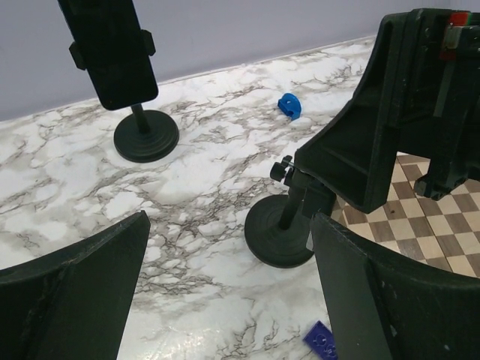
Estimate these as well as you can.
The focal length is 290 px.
Input: will need to grip the blue clip at (289, 104), how wide is it
(Unit: mm) Digits only.
Output: 47
Input: Compare the depth of the blue clip at (289, 104) and the phone. Which is farther?
Output: blue clip
